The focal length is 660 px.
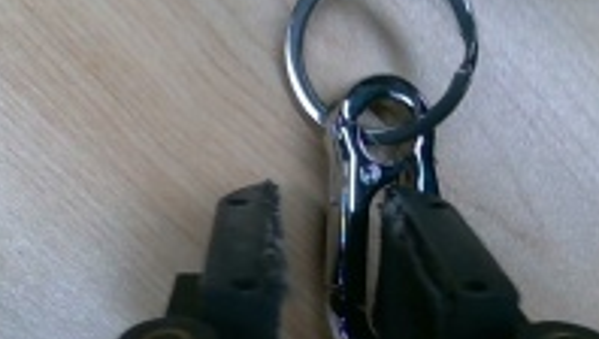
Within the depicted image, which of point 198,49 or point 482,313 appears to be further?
point 198,49

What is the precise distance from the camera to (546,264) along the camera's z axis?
11.9 cm

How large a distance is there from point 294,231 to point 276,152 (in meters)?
0.01

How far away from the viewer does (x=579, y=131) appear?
12.0cm

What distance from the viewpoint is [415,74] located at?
0.377ft

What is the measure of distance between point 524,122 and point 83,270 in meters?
0.08

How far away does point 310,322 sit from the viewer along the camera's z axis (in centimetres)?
10.6

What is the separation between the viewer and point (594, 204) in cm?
12.0

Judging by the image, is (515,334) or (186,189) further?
(186,189)

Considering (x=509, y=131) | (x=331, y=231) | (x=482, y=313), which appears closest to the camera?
(x=482, y=313)

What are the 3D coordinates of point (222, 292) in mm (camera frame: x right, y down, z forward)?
(-9, 14, 73)

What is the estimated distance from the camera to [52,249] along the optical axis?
10.6cm

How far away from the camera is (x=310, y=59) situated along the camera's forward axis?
0.11 m

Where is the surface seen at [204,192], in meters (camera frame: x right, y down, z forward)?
(-0.016, 0.004, 0.110)

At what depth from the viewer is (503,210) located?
0.386ft

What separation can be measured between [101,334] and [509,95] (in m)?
0.08

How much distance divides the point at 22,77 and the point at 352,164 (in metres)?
0.06
